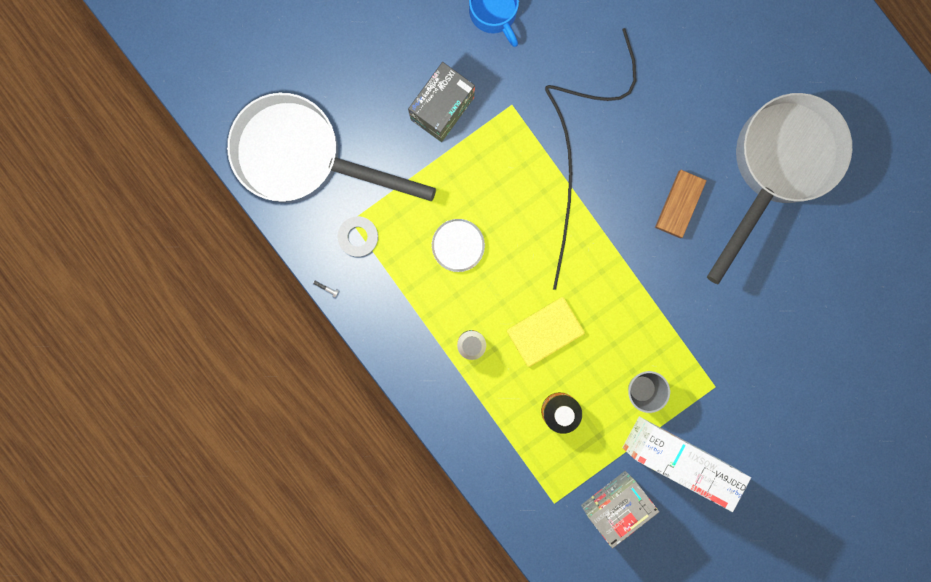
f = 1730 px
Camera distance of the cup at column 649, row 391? 2.79 metres
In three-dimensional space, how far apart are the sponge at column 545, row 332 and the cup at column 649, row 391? 0.20 metres
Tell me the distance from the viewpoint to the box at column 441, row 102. 2.64 metres
